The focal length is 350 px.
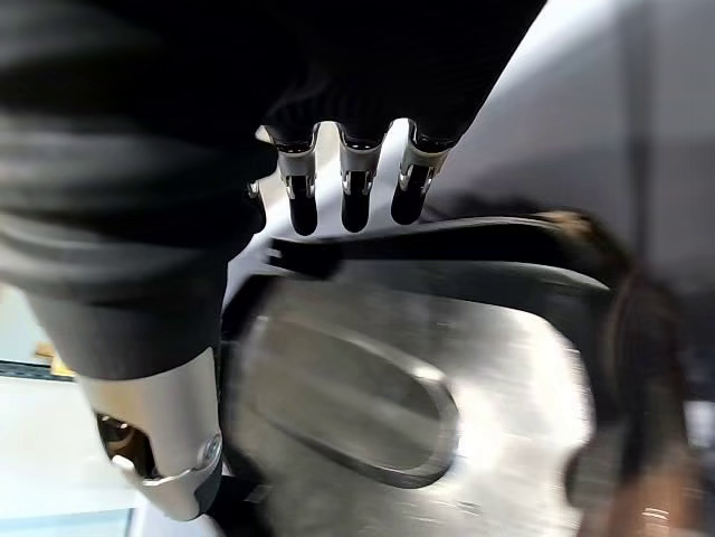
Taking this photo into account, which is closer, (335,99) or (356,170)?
(335,99)

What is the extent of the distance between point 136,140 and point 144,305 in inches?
1.10

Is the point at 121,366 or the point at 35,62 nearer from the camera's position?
the point at 35,62

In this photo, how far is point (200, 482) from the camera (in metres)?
0.096

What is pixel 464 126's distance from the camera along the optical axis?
9.4 centimetres

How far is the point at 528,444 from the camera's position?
147 millimetres

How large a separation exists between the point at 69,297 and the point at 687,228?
25.5cm

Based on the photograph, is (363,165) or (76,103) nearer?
(76,103)

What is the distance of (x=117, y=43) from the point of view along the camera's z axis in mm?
40

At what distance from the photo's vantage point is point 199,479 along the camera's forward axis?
3.73 inches

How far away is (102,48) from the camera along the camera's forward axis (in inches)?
1.55

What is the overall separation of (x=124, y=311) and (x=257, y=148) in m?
0.036

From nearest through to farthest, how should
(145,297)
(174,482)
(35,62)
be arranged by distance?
(35,62) < (145,297) < (174,482)

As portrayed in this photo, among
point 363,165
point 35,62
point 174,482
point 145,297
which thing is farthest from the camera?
point 363,165

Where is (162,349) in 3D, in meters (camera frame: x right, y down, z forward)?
(-0.035, 0.012, 0.069)

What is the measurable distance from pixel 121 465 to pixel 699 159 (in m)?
0.265

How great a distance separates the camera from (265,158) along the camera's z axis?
6.2 cm

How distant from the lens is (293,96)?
64mm

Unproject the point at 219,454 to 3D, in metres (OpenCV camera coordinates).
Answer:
(-0.034, 0.048, 0.100)

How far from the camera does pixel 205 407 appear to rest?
85 millimetres

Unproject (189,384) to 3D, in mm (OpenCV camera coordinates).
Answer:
(-33, 22, 78)

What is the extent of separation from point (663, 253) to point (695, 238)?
0.015 meters

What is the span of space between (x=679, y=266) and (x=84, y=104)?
0.835 ft
